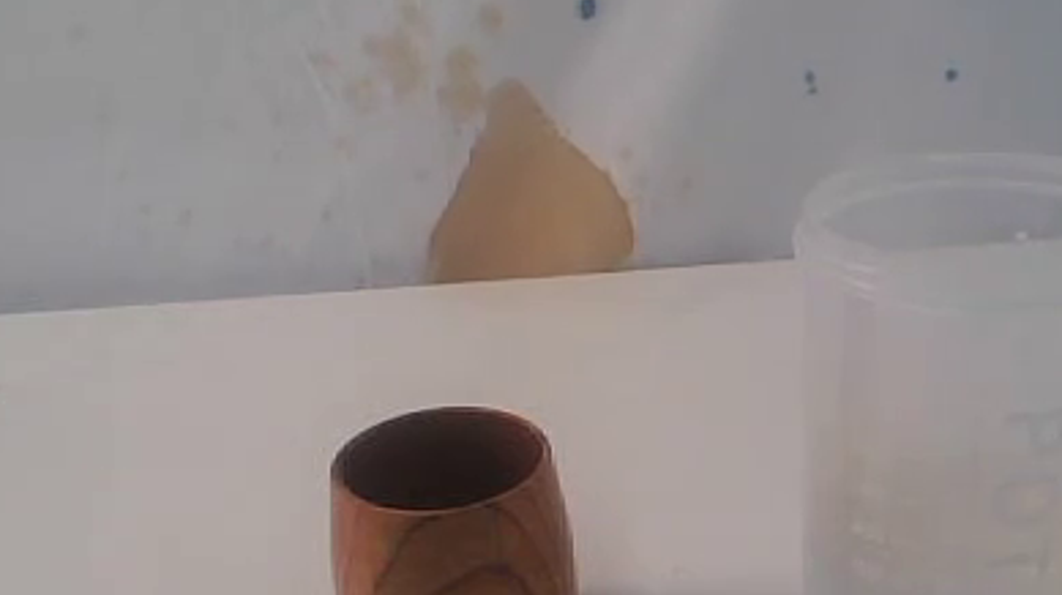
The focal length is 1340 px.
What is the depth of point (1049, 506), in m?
0.376
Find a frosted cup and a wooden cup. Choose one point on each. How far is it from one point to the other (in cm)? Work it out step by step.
Frosted cup: at (976, 282), depth ~ 34.7 cm
Wooden cup: at (449, 511), depth ~ 36.9 cm
Offset across the image ~ 15.0 cm
Depth offset = 36.9 - 34.7 = 2.2 cm
Distance = sqrt(offset across the image**2 + depth offset**2) = sqrt(15.0**2 + 2.2**2) = 15.2 cm
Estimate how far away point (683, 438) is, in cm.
55.3
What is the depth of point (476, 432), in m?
0.414
